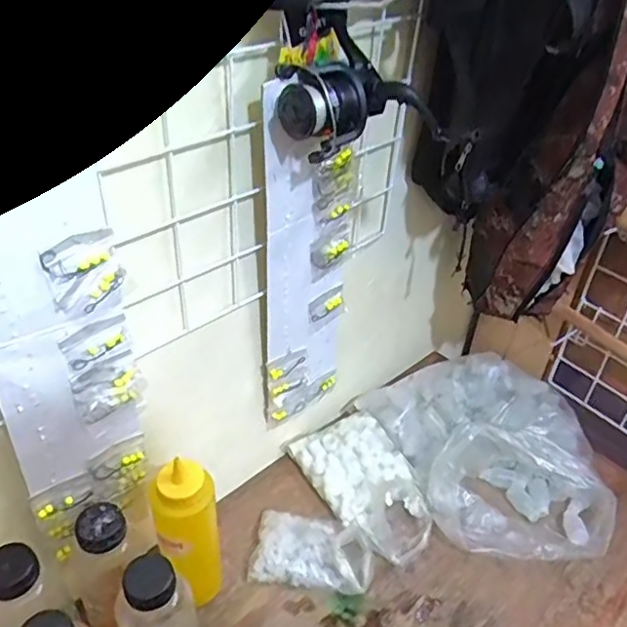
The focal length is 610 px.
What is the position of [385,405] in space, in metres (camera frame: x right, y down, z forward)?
(0.097, 0.124, 0.821)

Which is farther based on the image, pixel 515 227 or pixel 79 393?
pixel 515 227

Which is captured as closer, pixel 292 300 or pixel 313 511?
pixel 292 300

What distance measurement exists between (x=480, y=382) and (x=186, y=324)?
1.529 ft

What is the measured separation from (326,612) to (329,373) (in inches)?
10.37

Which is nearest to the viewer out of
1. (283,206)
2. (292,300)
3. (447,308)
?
(283,206)

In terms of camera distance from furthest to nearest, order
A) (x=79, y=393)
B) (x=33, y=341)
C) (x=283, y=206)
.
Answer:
(x=283, y=206)
(x=79, y=393)
(x=33, y=341)

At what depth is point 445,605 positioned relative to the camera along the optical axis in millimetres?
658

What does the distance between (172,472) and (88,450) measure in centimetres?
7.5

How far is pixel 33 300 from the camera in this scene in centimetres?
40.2

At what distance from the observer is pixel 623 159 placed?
0.607m

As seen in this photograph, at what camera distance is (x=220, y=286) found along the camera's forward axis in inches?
22.66

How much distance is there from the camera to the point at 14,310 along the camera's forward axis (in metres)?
0.397

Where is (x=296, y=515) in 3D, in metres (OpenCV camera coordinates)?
(-0.020, 0.237, 0.714)

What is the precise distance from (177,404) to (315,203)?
0.880 feet

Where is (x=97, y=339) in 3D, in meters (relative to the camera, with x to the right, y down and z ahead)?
(-0.160, 0.020, 0.453)

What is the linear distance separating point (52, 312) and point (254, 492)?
1.330ft

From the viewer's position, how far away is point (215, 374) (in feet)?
2.180

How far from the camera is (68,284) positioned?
0.409m

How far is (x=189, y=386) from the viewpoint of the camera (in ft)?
2.149

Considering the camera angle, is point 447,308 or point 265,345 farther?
point 447,308

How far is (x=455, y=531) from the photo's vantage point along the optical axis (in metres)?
0.703

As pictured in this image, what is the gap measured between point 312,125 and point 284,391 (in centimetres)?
33.3
